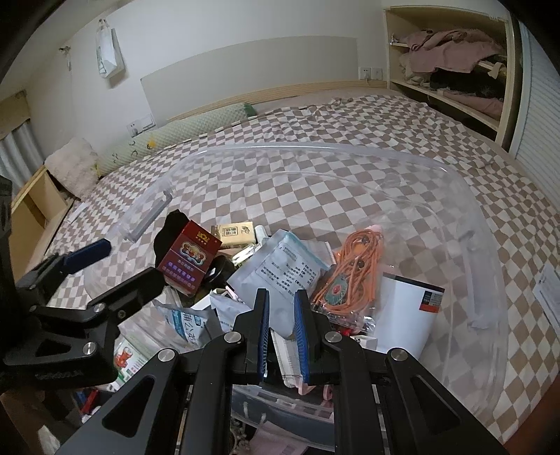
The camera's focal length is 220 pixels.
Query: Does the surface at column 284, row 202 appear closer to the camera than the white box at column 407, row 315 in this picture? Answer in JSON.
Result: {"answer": false}
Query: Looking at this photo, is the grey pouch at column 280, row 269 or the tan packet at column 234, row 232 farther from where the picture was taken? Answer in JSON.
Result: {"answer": "tan packet"}
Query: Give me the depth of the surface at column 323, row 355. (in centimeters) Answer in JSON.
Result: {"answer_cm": 7.0}
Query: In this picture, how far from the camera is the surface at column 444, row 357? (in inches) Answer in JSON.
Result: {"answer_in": 8.3}
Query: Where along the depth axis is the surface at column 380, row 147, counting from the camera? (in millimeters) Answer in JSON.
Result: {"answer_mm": 573}
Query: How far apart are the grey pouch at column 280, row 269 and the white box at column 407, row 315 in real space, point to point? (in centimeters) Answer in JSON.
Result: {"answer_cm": 11.8}
